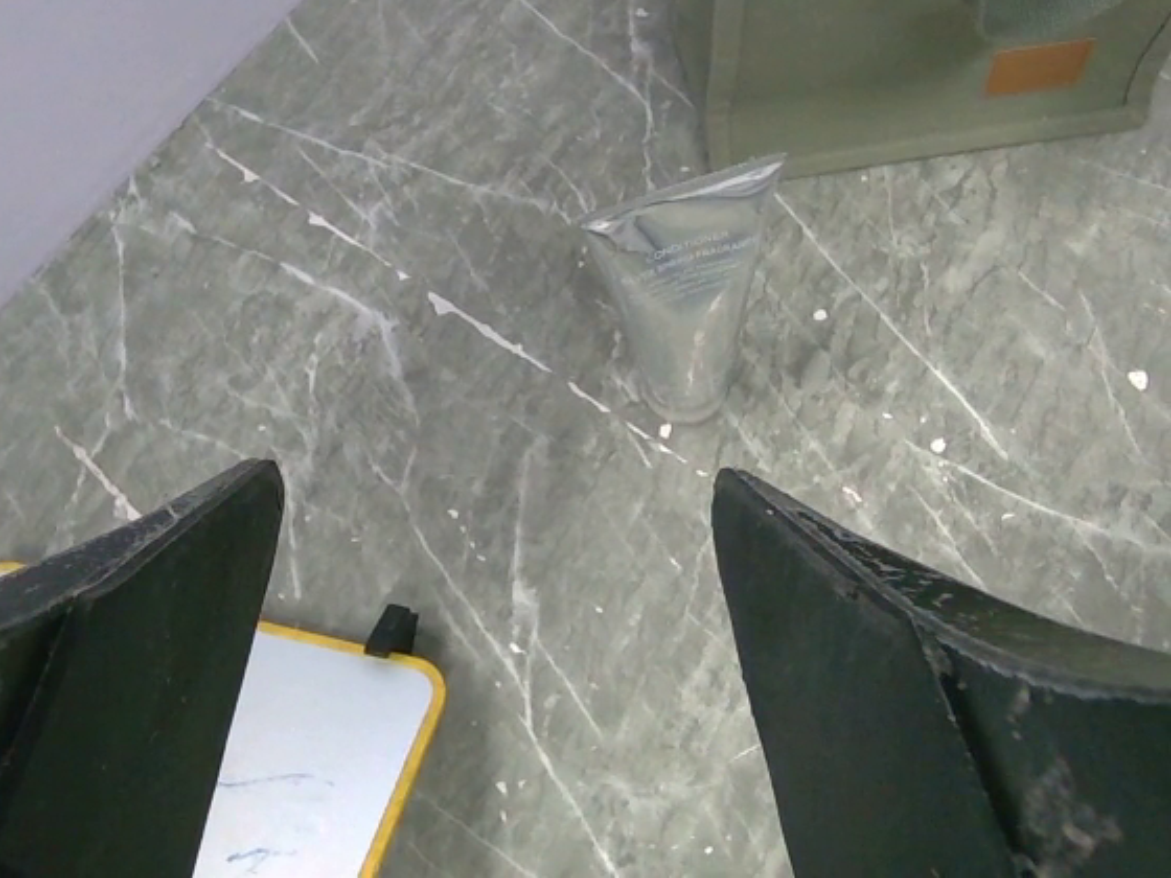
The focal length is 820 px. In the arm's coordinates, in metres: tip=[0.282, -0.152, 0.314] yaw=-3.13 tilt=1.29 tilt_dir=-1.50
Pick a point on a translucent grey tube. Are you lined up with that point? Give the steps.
Translucent grey tube: at (678, 249)
Going straight down, the gripper lands at: (634, 652)
Offset right in the image: about 0.037 m
Offset up in the image: about 0.130 m
Image right, in the arm's axes = (cos(yaw), sin(yaw)) = (cos(-3.13), sin(-3.13)) = (-1.000, -0.012)
Image up, in the arm's axes = (-sin(yaw), cos(yaw)) = (0.012, -1.000)
Move = offset right * image right + offset up * image up = 0.037 * (-1.000, -0.012) + 0.130 * (0.012, -1.000) = (-0.035, -0.130) m
Goal = tip + move = (0.282, -0.152) + (-0.035, -0.130) = (0.247, -0.282) m
Distance to move = sqrt((-0.035)^2 + (-0.130)^2) = 0.135 m
Lined up (within 0.02 m)? 0.135 >= 0.02, so no
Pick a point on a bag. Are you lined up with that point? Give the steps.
Bag: at (868, 19)
Going straight down, the gripper lands at: (634, 652)
Offset right in the image: about 0.141 m
Offset up in the image: about 0.287 m
Image right, in the arm's axes = (cos(yaw), sin(yaw)) = (cos(-3.13), sin(-3.13)) = (-1.000, -0.012)
Image up, in the arm's axes = (-sin(yaw), cos(yaw)) = (0.012, -1.000)
Move = offset right * image right + offset up * image up = 0.141 * (-1.000, -0.012) + 0.287 * (0.012, -1.000) = (-0.138, -0.289) m
Goal = tip + move = (0.282, -0.152) + (-0.138, -0.289) = (0.144, -0.441) m
Distance to move = sqrt((-0.138)^2 + (-0.289)^2) = 0.320 m
Lined up (within 0.02 m)? 0.320 >= 0.02, so no
